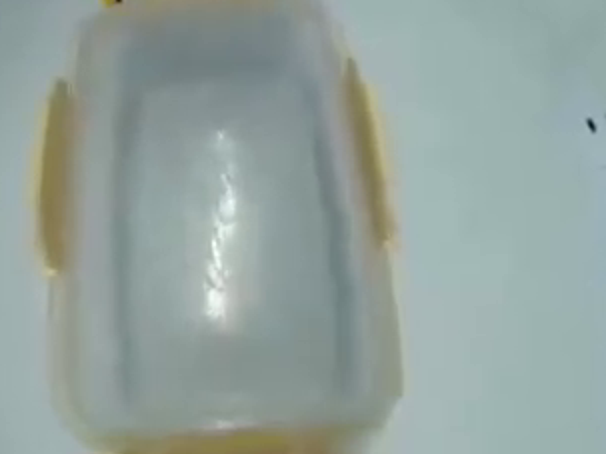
> i need the depth for the spot at (523,239)
I need it in inches.
Approximately 8.6 inches
> Could you estimate how much farther the spot at (517,109) is from the camera than the spot at (71,175) in inches?
Approximately 2.2 inches
> Of the two, the container located at (213,223) and the spot at (399,85), which one is farther back?
The spot at (399,85)
> How far from the camera would you say the spot at (367,127) is in inches?
Approximately 8.7 inches
> What's the range from the camera to the spot at (333,399) in inches?
Approximately 7.0 inches
> Please tell me the depth of the spot at (361,233) as seen from the camera. I need it in inches.
Approximately 8.0 inches
